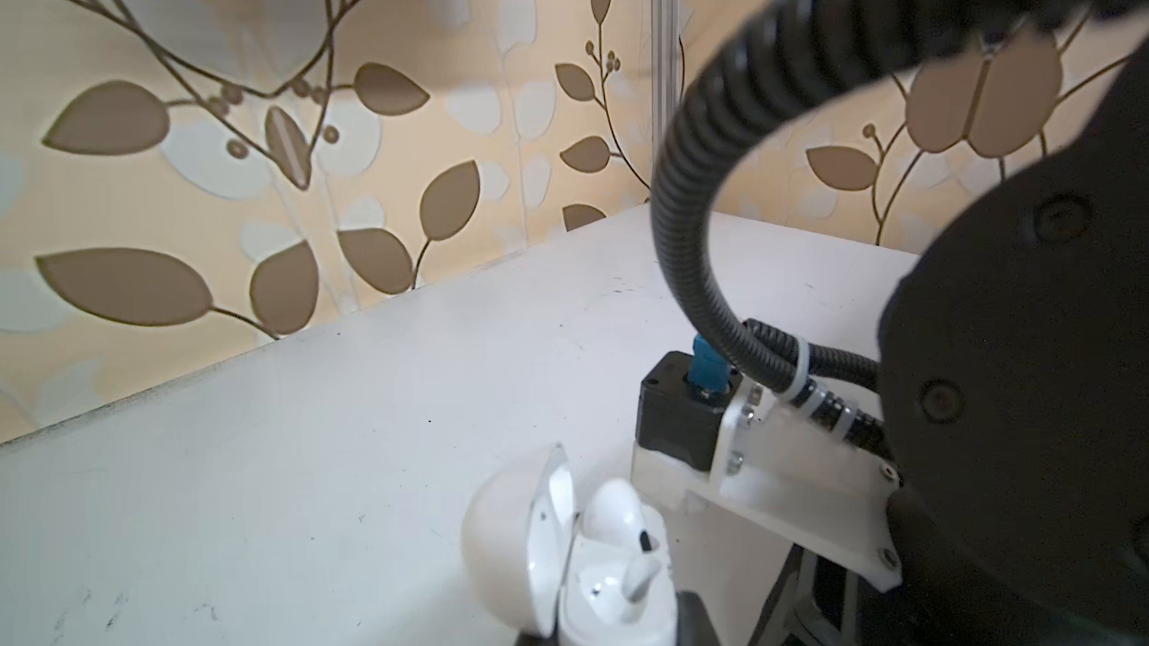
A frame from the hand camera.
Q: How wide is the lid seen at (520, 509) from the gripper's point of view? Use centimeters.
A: 2.0 cm
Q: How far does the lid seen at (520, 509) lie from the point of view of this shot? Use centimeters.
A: 8.3 cm
